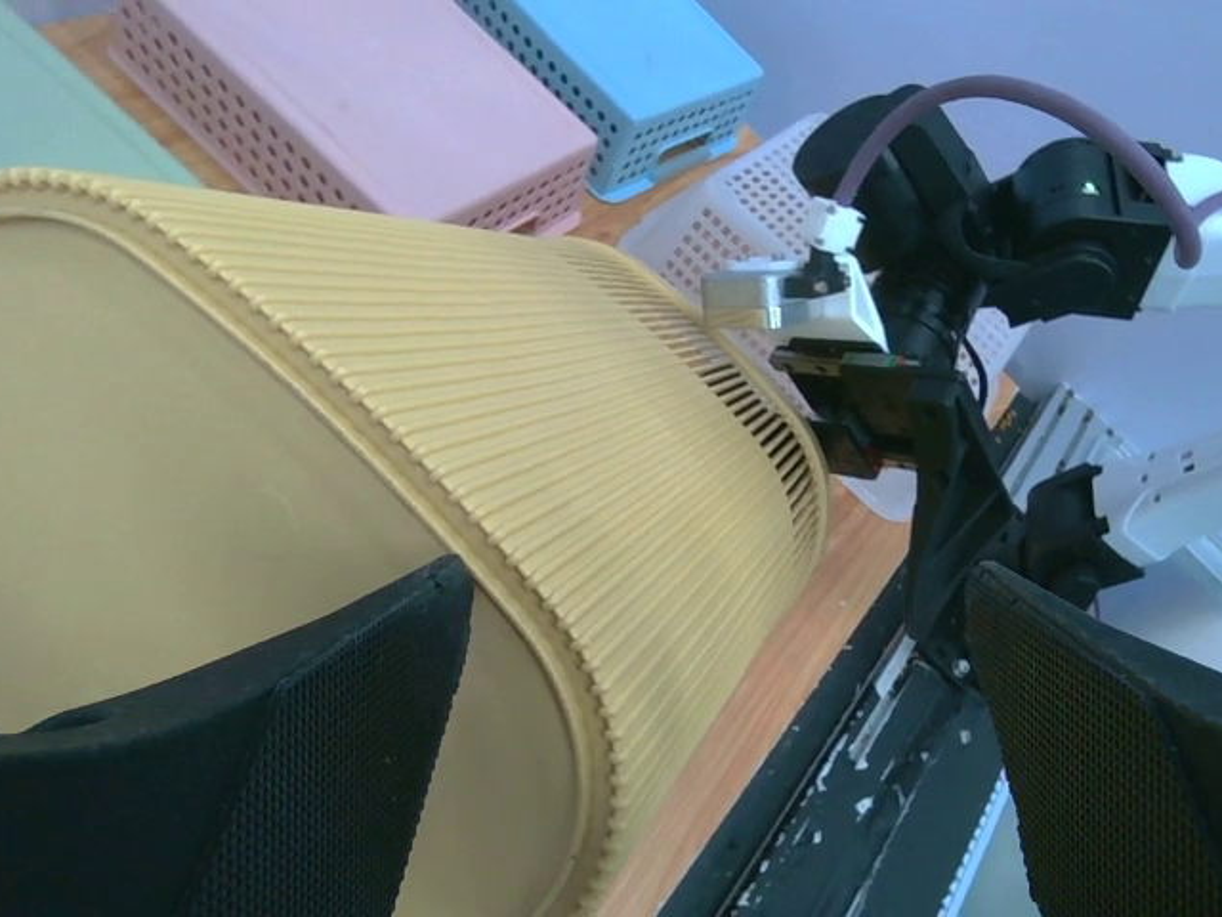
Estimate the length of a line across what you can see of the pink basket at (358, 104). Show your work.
Real span ~ 32.6 cm
Opposite edges: (118, 64), (590, 132)
Span in the image = sqrt((590 - 118)**2 + (132 - 64)**2) = 477 px
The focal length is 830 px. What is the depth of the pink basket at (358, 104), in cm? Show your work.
Depth = focal length * real span / span in the image = 830 * 32.6 / 477 = 56.7 cm
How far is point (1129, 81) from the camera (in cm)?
70.5
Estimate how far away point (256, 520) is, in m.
0.155
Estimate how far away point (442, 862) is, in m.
0.167
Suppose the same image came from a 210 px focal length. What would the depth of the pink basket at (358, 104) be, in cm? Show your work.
Depth = focal length * real span / span in the image = 210 * 32.6 / 477 = 14.4 cm
